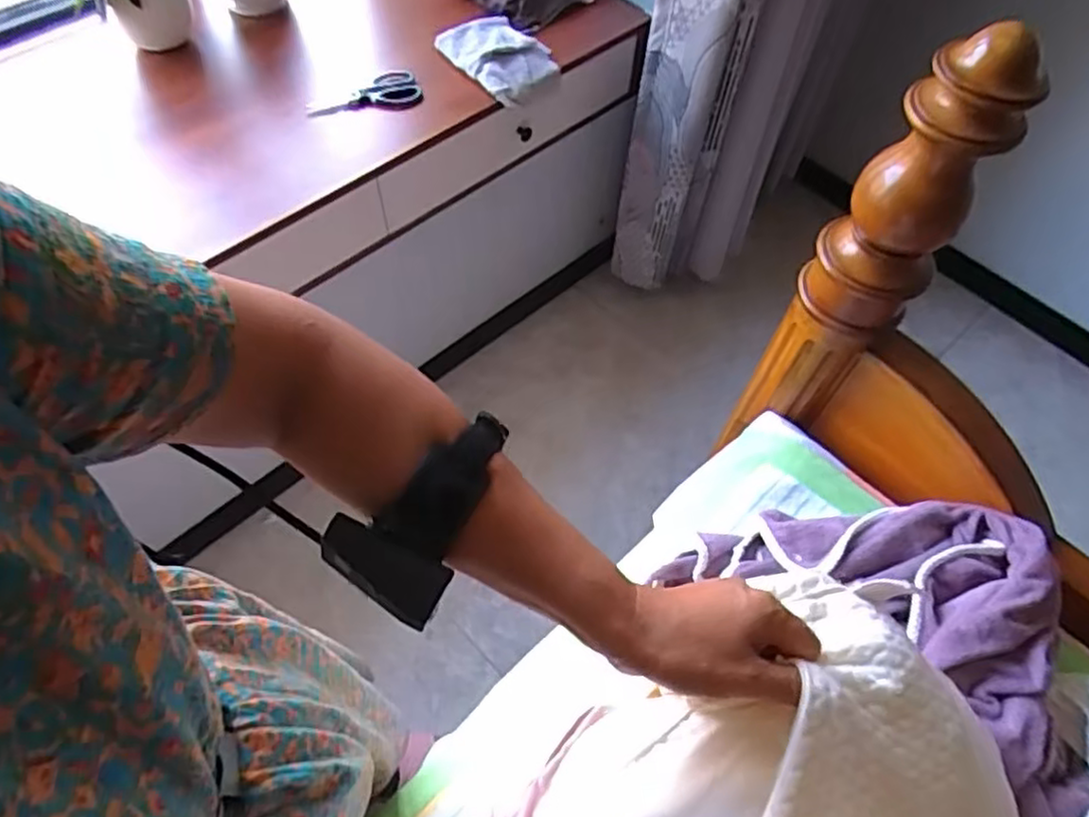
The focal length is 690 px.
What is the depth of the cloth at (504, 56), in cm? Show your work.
Opposite edges: (460, 24), (538, 88)
Physical span ≈ 17.9 cm
Span in the image = sqrt((538 - 460)^2 + (88 - 24)^2) = 101 px
Distance = focal length * physical span / span in the image = 690 * 17.9 / 101 = 122.3 cm
